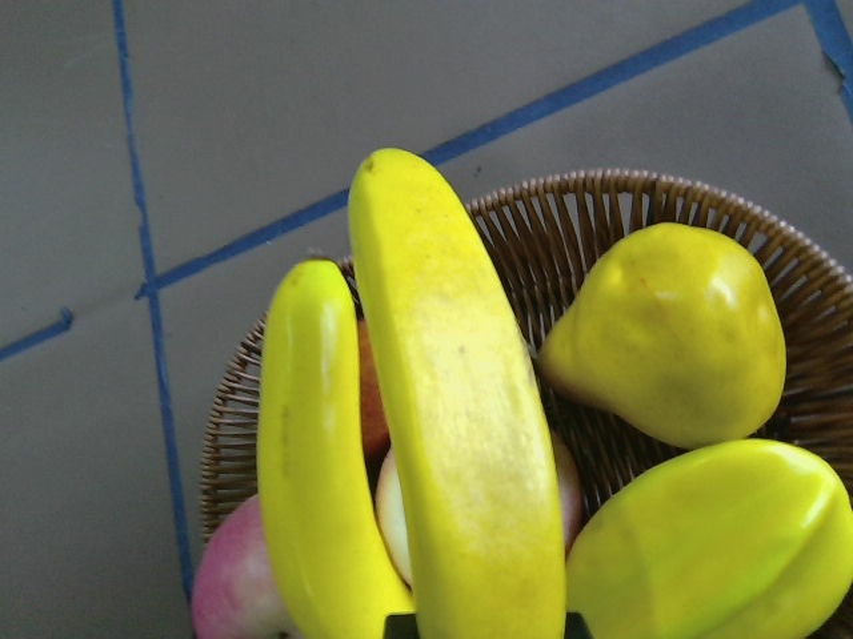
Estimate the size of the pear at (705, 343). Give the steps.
Actual span ≈ 7.0 cm
Edges: (583, 286), (783, 380)
Span in the image = √((783 − 583)² + (380 − 286)²) = 221 px
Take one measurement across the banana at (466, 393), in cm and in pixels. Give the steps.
Actual span ≈ 3.0 cm
Edges: (386, 408), (535, 382)
Span in the image = √((535 − 386)² + (408 − 382)²) = 151 px
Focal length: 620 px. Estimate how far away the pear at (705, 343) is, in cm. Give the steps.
Distance from the camera = focal length × actual span ÷ span in the image = 620 × 7.0 ÷ 221 = 19.6 cm
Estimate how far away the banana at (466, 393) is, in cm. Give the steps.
Distance from the camera = focal length × actual span ÷ span in the image = 620 × 3.0 ÷ 151 = 12.3 cm
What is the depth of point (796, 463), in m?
0.188
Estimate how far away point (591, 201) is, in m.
0.254
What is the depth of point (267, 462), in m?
0.227
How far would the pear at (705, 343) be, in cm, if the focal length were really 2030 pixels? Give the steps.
Distance from the camera = focal length × actual span ÷ span in the image = 2030 × 7.0 ÷ 221 = 64.3 cm
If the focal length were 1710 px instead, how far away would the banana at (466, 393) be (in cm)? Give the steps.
Distance from the camera = focal length × actual span ÷ span in the image = 1710 × 3.0 ÷ 151 = 34.0 cm
